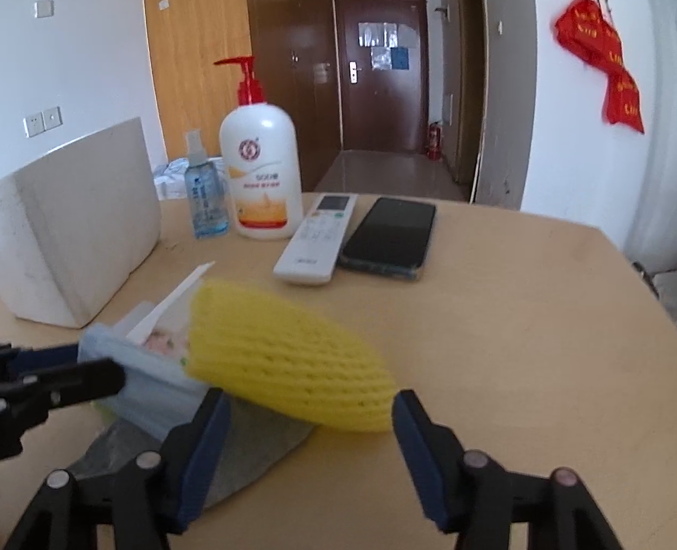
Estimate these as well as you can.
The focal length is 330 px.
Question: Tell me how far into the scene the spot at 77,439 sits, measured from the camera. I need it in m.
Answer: Estimated at 0.147 m.

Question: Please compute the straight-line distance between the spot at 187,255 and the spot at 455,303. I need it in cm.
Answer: About 27.9 cm.

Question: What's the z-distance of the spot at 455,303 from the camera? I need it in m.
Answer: Roughly 0.261 m from the viewpoint.

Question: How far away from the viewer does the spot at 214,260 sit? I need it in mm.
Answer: 326 mm from the camera.

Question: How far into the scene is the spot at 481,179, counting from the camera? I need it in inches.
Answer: 80.7 in from the camera.

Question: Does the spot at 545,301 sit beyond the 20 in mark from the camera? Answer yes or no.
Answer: No

